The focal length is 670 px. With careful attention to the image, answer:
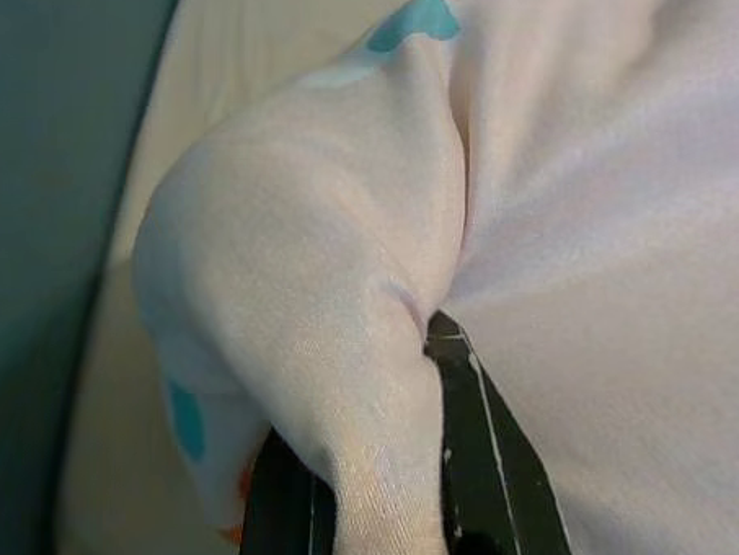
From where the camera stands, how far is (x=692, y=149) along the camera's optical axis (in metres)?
0.12

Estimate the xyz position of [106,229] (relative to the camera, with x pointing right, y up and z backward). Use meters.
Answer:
(-0.208, 0.038, -0.516)

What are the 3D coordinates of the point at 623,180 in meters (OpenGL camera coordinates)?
(0.045, 0.017, -0.121)

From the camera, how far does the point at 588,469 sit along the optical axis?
0.10 metres

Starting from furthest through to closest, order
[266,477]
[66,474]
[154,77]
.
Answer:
[154,77] > [66,474] > [266,477]

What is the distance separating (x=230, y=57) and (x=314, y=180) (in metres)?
0.67

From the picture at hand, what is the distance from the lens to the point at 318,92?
0.12 metres

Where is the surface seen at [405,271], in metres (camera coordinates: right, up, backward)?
(0.005, 0.001, -0.092)

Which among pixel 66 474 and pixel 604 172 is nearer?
pixel 604 172

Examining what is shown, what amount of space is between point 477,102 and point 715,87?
43mm

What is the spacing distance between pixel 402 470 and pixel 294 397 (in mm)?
13

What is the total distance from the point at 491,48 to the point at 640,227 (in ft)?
0.14

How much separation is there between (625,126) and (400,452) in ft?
0.26

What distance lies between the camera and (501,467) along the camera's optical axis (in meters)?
0.07

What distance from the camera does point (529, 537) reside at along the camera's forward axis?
0.223 ft

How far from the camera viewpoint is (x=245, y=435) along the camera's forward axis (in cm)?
8.9

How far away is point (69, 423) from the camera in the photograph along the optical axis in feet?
1.43

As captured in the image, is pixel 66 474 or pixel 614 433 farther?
pixel 66 474

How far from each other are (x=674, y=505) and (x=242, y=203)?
2.76 inches

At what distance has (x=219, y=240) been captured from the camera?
88 millimetres

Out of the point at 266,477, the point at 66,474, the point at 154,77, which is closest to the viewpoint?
the point at 266,477

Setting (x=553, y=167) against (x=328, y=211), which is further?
(x=553, y=167)

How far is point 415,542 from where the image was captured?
6.6 cm
